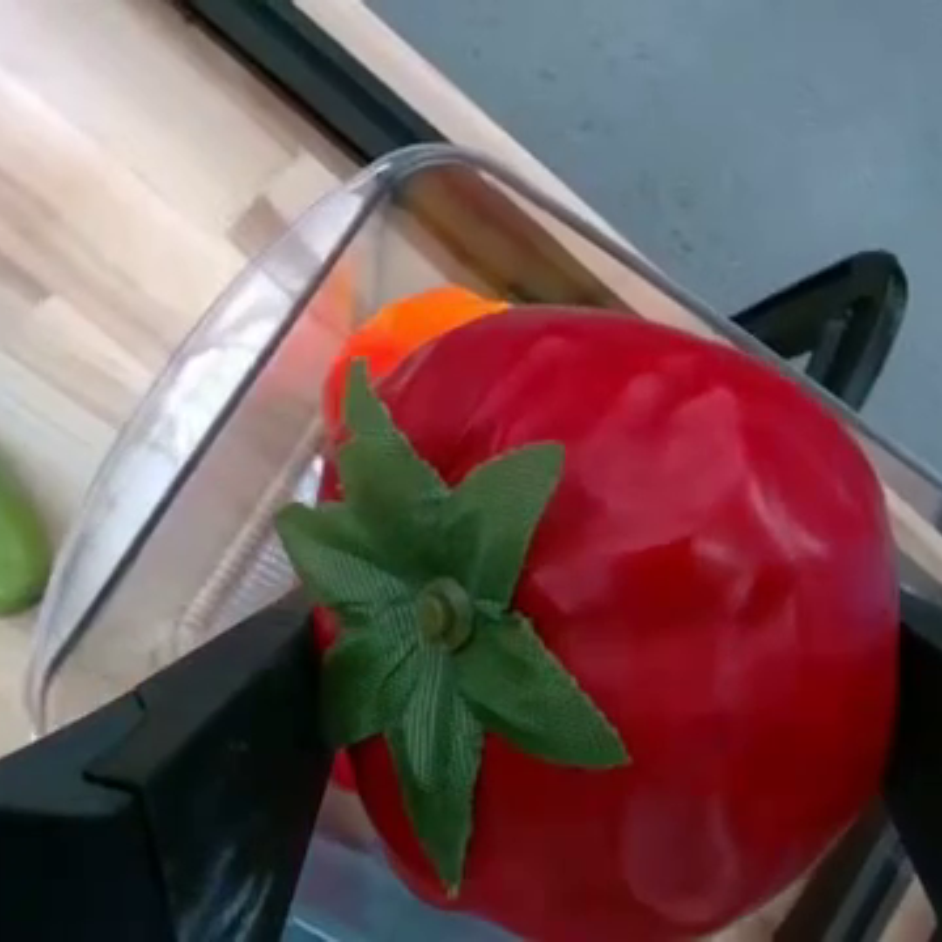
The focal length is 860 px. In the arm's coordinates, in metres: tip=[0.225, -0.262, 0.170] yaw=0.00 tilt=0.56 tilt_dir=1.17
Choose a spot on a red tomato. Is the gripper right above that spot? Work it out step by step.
Red tomato: pixel (634, 603)
Spot straight below the gripper: (595, 621)
Gap right in the image ≈ -0.008 m, ignoring height (the point only appears right of the landing spot because of the viewpoint)
Gap up in the image ≈ 0.002 m
Image right, in the arm's axes = (cos(yaw), sin(yaw)) = (cos(0.00), sin(0.00)) = (1.000, 0.000)
Image up, in the arm's axes = (-sin(yaw), cos(yaw)) = (0.000, 1.000)
Move = gap right · image right + gap up · image up = -0.008 · (1.000, 0.000) + 0.002 · (0.000, 1.000) = (-0.008, 0.002) m
Goal = tip + move = (0.225, -0.262) + (-0.008, 0.002) = (0.217, -0.260) m
Distance to move = √((-0.008)² + 0.002²) = 0.008 m
Lined up (within 0.02 m)? 0.008 < 0.02, so yes
